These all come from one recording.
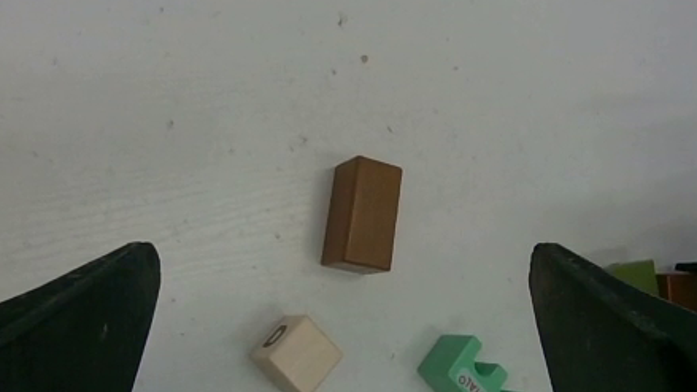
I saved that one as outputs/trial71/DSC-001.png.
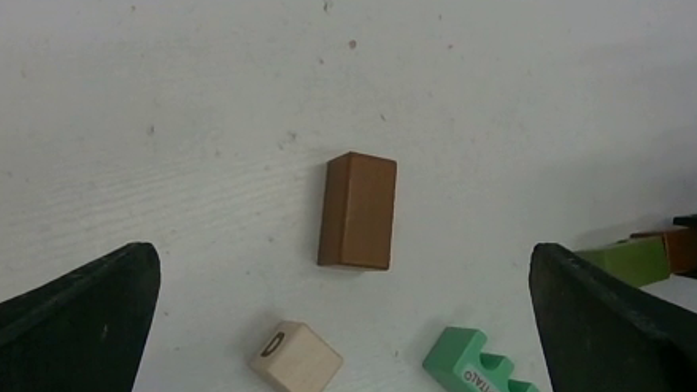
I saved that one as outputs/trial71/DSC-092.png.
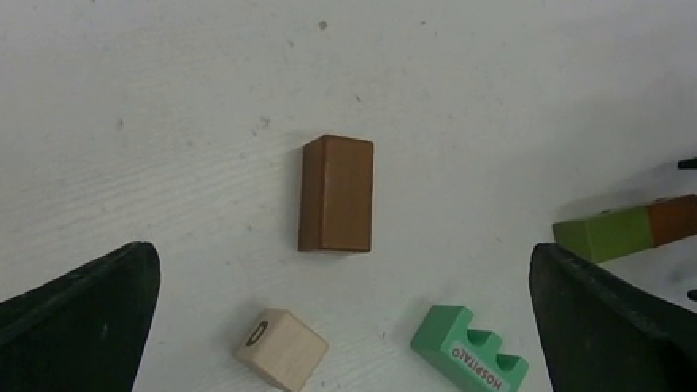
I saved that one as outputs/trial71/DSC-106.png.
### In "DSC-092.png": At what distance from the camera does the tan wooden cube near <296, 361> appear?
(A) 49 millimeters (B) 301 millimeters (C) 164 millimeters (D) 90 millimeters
(B) 301 millimeters

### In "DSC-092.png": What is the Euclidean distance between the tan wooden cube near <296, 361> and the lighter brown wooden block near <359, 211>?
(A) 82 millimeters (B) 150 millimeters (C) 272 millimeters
(A) 82 millimeters

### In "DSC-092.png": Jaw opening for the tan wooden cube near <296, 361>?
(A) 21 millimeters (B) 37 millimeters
(B) 37 millimeters

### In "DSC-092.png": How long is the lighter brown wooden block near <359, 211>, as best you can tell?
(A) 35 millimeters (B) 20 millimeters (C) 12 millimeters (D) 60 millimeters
(D) 60 millimeters

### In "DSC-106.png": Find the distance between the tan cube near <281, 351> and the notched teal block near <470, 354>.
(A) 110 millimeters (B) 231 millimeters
(A) 110 millimeters

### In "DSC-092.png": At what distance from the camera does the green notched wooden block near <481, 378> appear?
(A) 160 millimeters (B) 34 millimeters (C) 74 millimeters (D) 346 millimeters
(D) 346 millimeters

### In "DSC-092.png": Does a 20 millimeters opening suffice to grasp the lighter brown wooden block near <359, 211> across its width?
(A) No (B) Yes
(A) No

